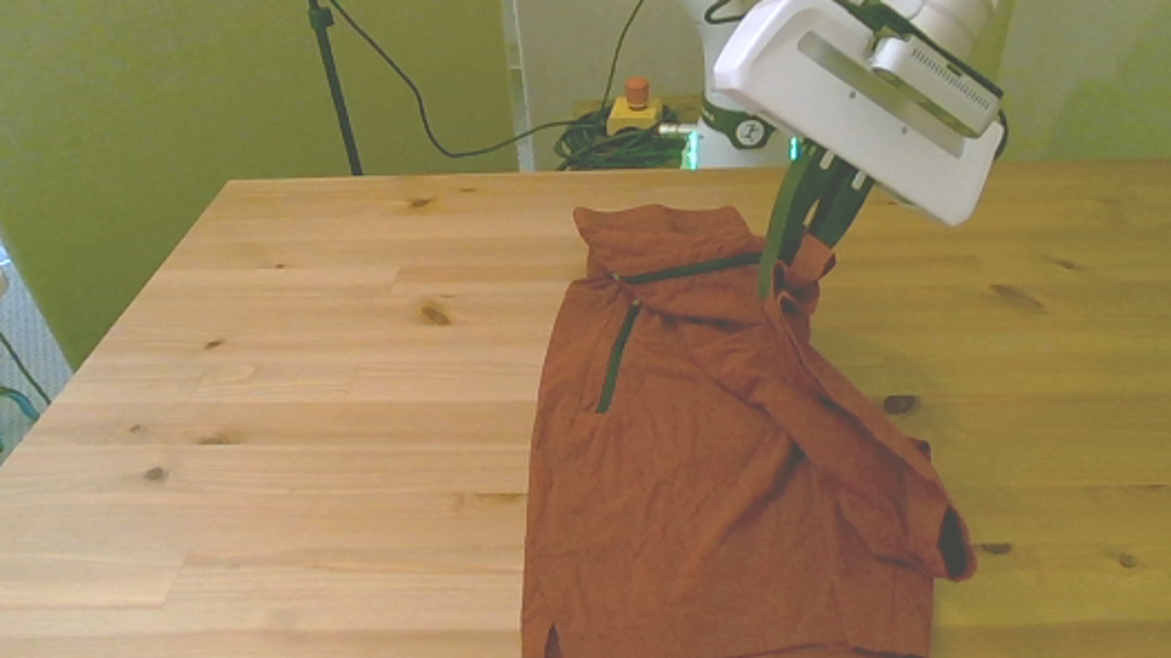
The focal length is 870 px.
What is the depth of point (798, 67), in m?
0.517
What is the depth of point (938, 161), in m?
0.556
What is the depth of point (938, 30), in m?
0.512
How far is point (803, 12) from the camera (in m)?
0.508
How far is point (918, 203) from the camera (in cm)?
57.4
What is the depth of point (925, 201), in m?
0.558
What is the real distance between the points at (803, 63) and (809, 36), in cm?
1.7
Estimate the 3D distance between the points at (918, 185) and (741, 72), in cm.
14.4
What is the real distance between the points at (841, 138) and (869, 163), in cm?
2.7
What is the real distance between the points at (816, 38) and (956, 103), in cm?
10.8
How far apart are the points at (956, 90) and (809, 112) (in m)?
0.108
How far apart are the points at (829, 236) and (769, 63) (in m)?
0.117
